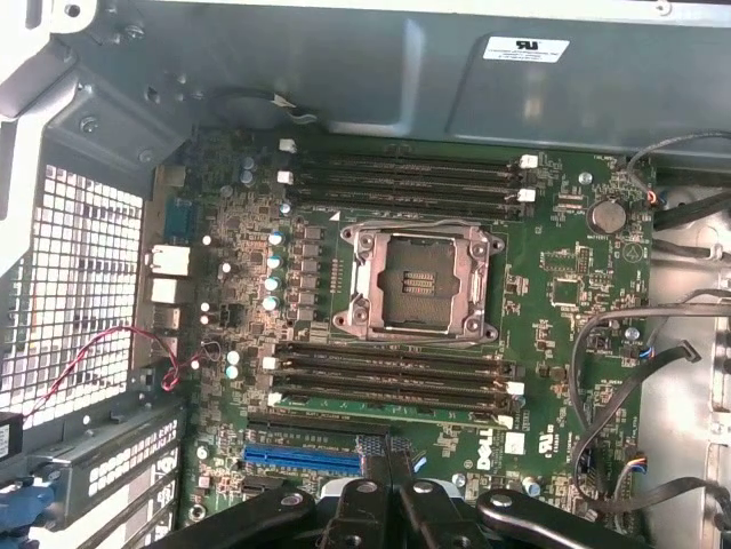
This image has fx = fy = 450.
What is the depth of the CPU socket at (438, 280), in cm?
28.0
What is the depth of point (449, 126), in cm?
26.4
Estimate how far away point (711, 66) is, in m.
0.171
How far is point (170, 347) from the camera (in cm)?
28.0
